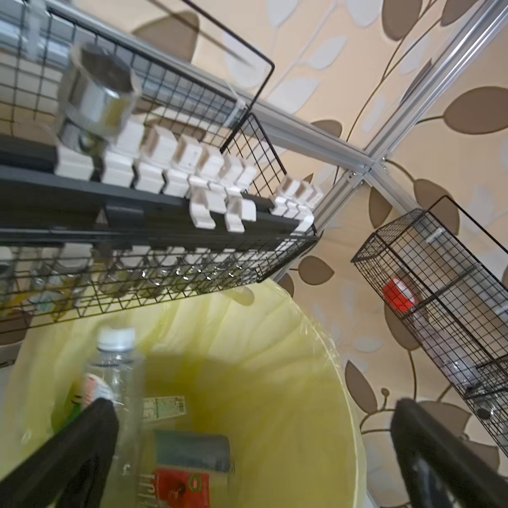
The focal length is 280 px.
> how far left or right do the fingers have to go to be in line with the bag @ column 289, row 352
right by 1.7 inches
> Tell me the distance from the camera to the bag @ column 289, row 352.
approximately 13.2 inches
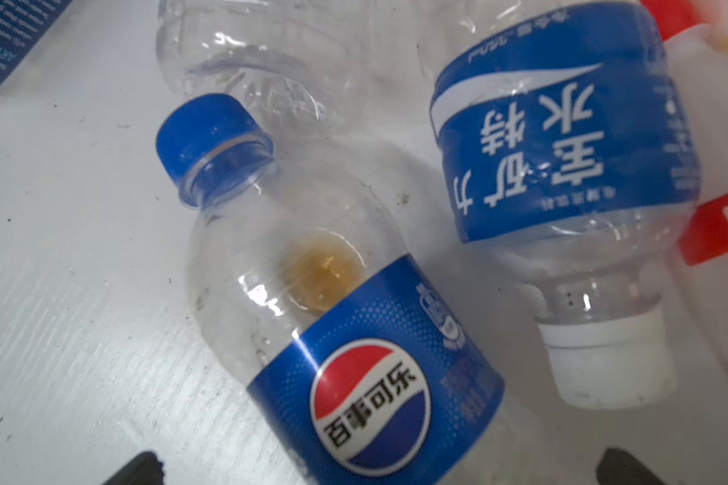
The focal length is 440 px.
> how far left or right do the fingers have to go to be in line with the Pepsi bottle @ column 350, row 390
left by 0.2 inches
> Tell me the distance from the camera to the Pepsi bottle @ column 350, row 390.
approximately 3.8 inches
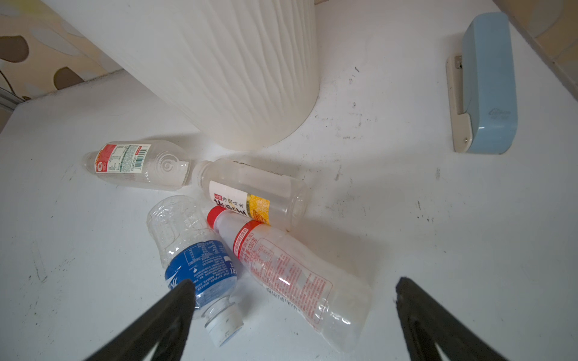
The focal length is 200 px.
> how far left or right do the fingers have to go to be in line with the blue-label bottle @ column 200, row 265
left by 3.7 inches
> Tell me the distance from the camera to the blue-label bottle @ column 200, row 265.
approximately 8.0 inches
